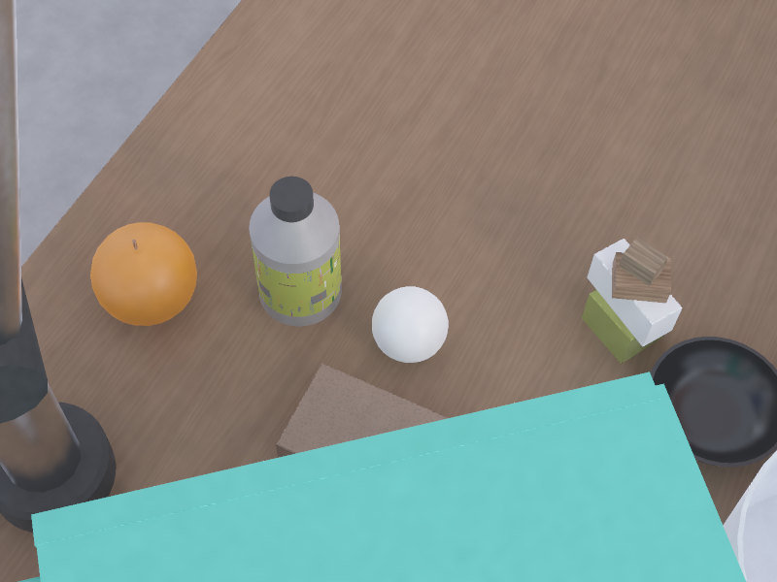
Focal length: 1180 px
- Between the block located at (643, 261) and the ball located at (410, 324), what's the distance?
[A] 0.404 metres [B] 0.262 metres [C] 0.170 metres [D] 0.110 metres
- C
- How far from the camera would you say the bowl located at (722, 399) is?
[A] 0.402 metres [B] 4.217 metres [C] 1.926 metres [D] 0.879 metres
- D
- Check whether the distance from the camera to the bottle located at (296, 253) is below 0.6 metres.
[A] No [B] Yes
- A
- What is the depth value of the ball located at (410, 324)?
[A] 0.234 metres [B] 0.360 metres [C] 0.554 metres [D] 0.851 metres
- D
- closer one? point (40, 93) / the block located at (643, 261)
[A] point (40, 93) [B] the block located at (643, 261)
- B
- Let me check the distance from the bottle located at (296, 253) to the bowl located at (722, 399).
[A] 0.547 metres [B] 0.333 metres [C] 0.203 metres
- B
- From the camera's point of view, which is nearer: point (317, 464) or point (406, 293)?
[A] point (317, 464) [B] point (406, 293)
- A
